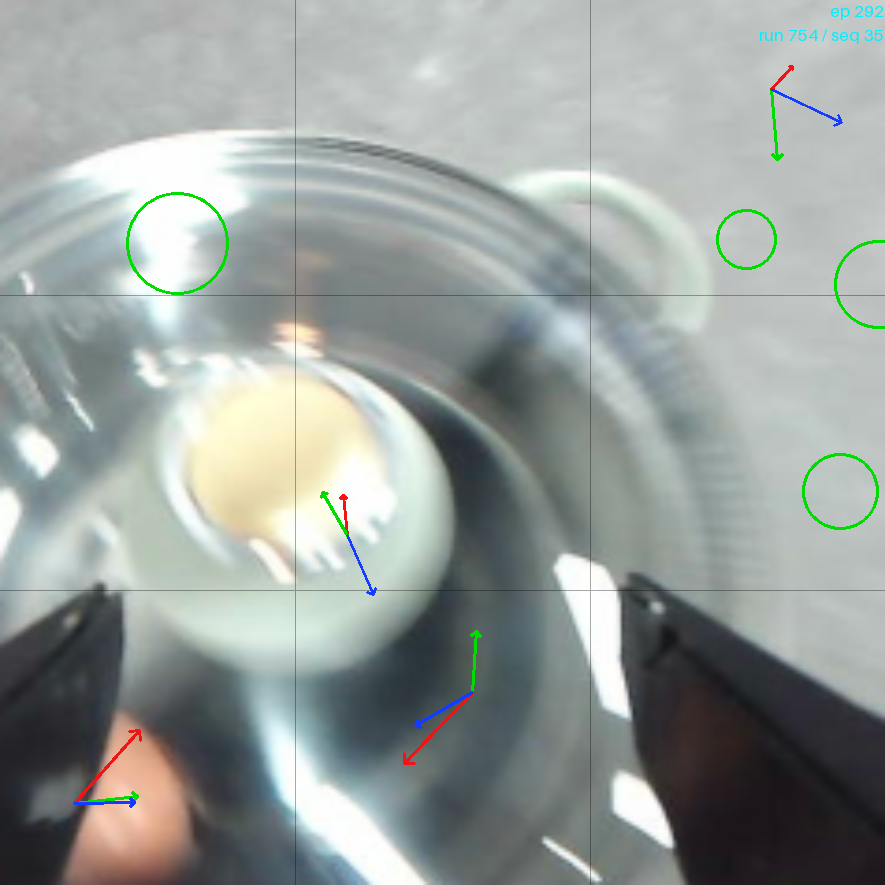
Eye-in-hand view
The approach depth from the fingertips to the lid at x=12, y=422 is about 173 mm.
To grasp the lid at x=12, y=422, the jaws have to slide left.
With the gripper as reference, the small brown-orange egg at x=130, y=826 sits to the left.
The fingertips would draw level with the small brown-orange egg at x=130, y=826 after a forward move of 126 mm.
